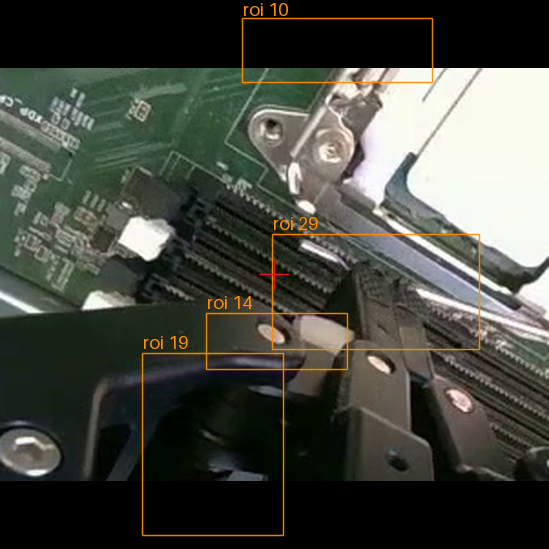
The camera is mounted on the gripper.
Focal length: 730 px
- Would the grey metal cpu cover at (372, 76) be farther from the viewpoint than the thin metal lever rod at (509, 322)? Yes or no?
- No.
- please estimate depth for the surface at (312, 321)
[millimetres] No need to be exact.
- 127 millimeters.
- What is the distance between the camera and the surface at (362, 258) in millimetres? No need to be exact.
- 172 millimeters.
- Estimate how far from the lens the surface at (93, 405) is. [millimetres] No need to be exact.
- 80 millimeters.
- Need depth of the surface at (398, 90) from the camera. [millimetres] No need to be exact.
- 147 millimeters.
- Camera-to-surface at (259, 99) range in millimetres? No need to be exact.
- 157 millimeters.
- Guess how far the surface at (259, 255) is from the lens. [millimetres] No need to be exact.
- 170 millimeters.
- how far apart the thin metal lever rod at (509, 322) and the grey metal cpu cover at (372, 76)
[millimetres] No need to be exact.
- 69 millimeters.
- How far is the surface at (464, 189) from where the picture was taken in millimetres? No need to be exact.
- 154 millimeters.
